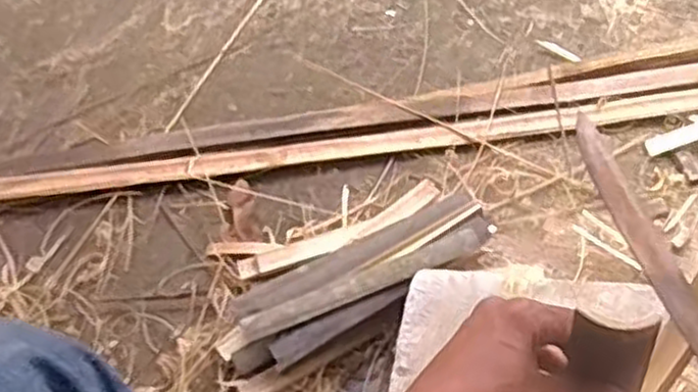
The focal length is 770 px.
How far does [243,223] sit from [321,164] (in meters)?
0.105

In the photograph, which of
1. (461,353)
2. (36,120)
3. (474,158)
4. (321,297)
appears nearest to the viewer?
(461,353)

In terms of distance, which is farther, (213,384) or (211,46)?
(211,46)

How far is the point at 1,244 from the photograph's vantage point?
921 mm

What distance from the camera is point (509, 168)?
83.6 cm

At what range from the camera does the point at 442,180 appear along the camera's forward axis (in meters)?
0.849

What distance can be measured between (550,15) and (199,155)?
1.499 feet

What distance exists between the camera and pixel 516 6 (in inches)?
38.03

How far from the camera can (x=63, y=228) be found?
3.011ft

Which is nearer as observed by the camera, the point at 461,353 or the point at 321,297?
the point at 461,353

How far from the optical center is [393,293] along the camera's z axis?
0.725m

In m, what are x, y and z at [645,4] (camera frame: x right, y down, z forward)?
(0.380, -0.247, 0.929)

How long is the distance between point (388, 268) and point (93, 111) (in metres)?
0.457

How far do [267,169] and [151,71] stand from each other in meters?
0.228

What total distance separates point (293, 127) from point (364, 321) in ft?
0.913

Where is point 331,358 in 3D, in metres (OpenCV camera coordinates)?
(-0.012, 0.152, 0.750)

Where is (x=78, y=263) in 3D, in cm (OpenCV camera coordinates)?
(-27.1, 6.8, 88.2)

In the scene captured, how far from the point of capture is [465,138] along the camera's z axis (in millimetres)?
865

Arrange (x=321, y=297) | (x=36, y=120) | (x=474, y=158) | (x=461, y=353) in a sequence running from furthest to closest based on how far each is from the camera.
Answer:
(x=36, y=120) > (x=474, y=158) > (x=321, y=297) > (x=461, y=353)

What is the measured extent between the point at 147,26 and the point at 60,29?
0.113 meters

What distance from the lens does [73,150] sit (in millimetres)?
965

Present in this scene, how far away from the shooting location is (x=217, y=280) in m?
0.836

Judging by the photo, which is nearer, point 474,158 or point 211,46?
point 474,158
